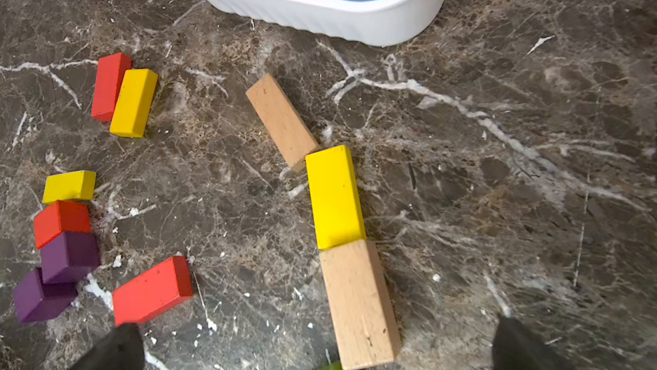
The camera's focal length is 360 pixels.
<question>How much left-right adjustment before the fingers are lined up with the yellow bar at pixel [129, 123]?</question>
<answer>0.172 m to the left</answer>
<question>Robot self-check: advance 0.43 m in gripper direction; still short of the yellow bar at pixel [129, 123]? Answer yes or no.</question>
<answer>no</answer>
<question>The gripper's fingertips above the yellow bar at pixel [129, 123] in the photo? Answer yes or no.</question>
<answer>no</answer>
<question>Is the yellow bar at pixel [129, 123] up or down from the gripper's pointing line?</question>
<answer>down</answer>
